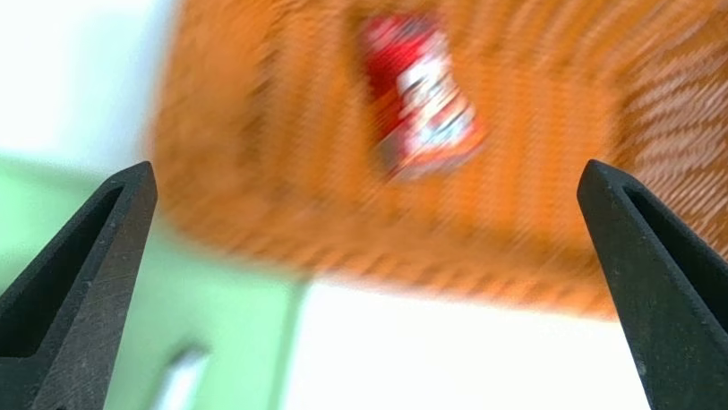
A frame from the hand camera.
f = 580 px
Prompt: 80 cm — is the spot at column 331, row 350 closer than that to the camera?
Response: yes

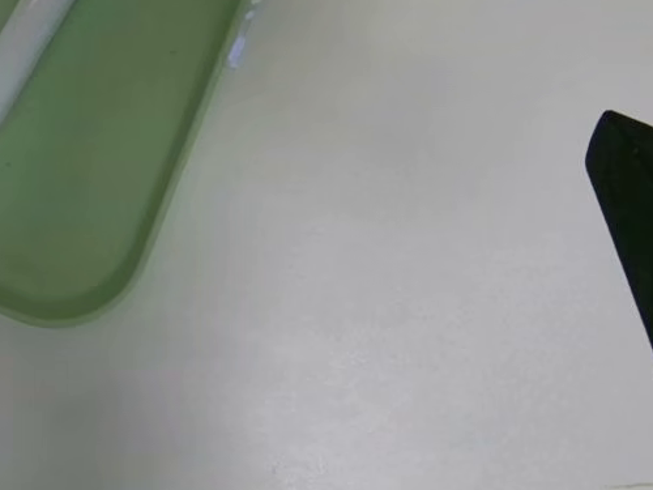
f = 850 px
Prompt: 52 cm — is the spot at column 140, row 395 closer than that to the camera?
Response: yes

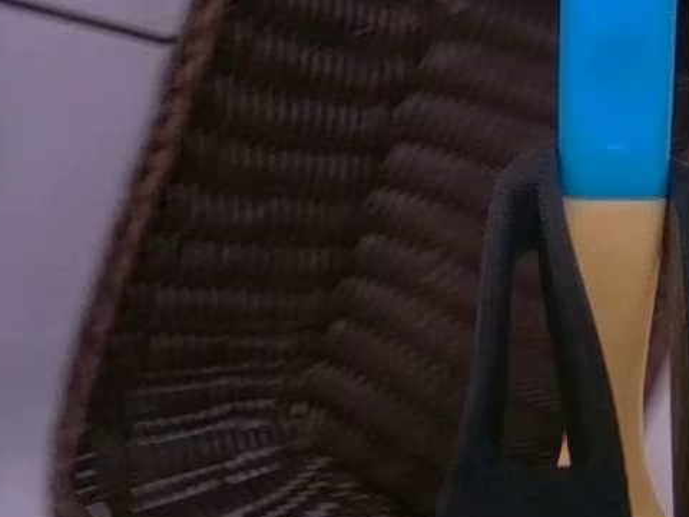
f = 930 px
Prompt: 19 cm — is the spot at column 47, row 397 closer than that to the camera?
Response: no

